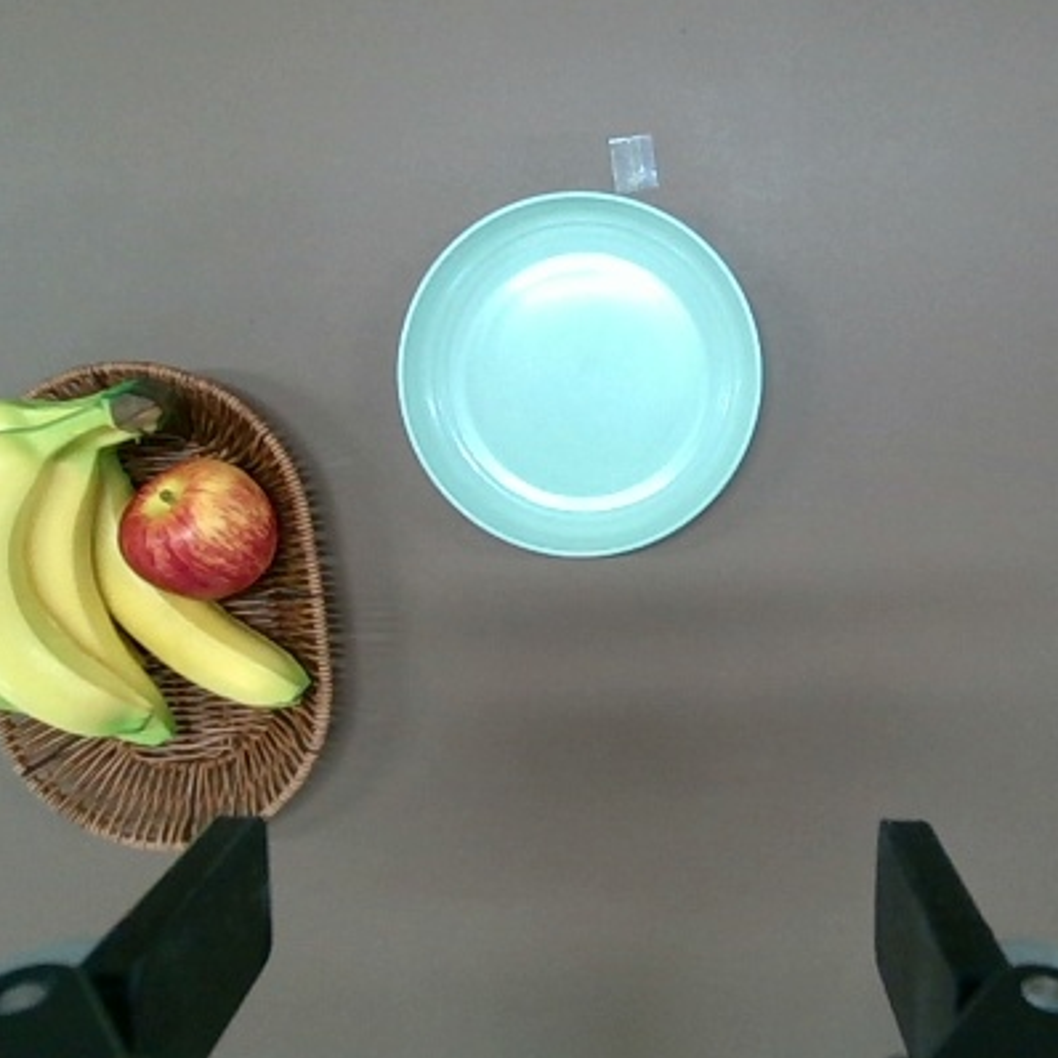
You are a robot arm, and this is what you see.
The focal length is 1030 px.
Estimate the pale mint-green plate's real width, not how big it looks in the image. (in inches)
7.7
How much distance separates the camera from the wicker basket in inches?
23.8
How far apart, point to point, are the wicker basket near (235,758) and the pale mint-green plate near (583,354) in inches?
12.4
